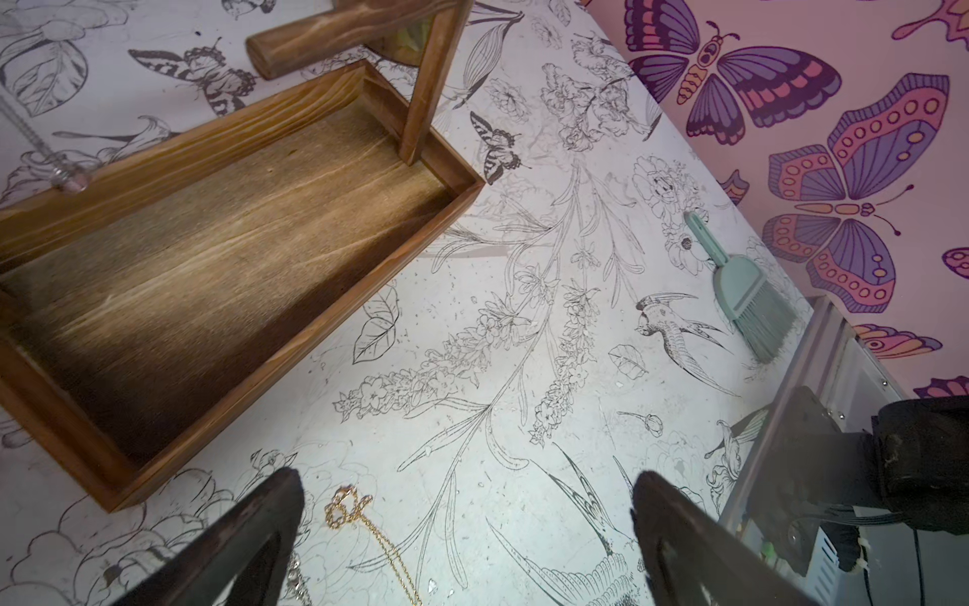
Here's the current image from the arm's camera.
Query: Before grasping the tray at (x=209, y=236), does the gripper need to go left?
Result: yes
Query: How far must the jaws travel forward to reach the level of the tray at (x=209, y=236)?
Result: About 16.8 centimeters.
Query: From the gripper's perspective, how far above or below its aim is the tray at (x=209, y=236)?
Result: Shift 1.6 centimeters up to line up.
